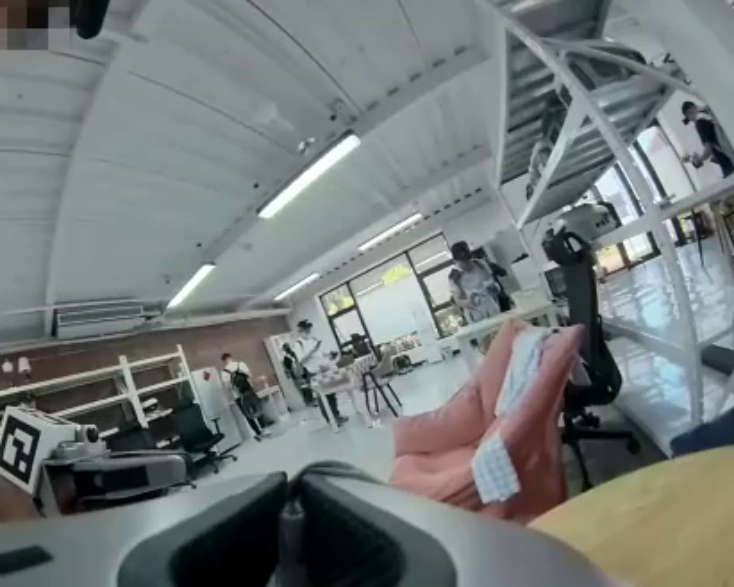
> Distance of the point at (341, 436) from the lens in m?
3.10
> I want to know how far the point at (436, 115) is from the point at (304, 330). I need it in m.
3.18
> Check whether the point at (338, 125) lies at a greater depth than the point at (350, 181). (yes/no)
no
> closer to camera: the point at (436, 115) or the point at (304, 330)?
point at (436, 115)
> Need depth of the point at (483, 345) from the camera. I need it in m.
2.92
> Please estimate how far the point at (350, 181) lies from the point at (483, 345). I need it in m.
2.53
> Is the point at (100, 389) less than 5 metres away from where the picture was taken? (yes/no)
yes
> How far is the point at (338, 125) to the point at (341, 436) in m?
3.47
